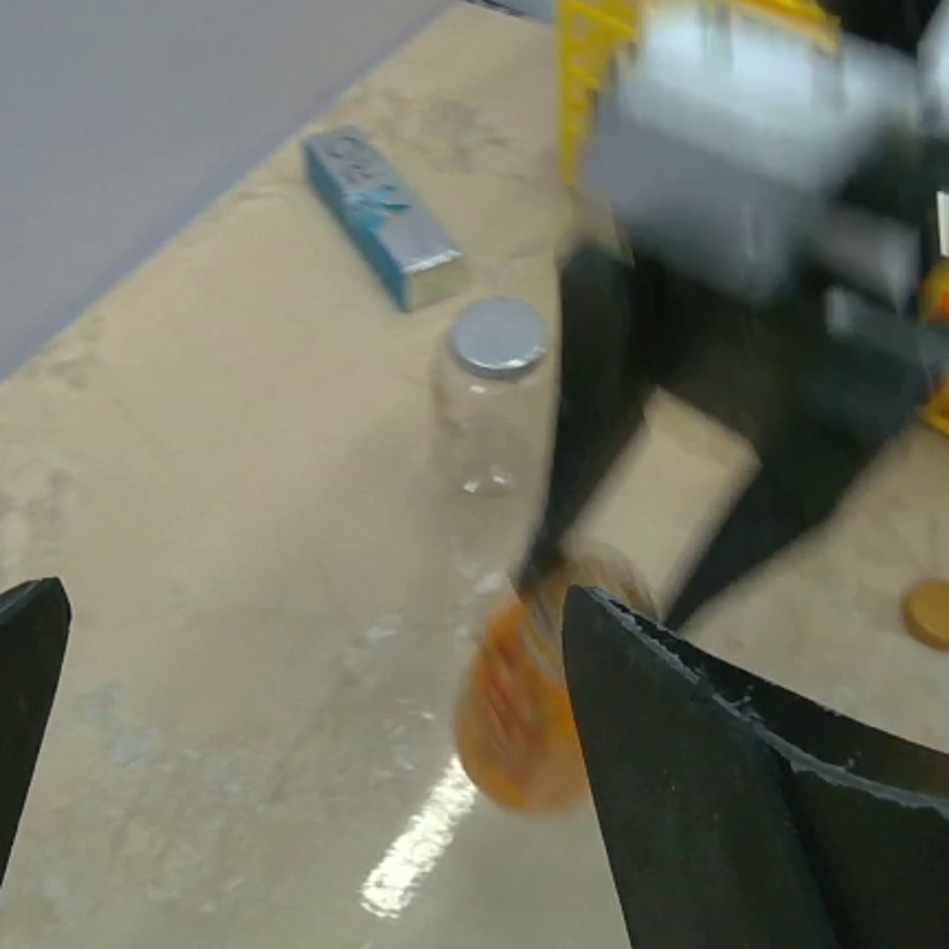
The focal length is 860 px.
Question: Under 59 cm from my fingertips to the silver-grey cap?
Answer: yes

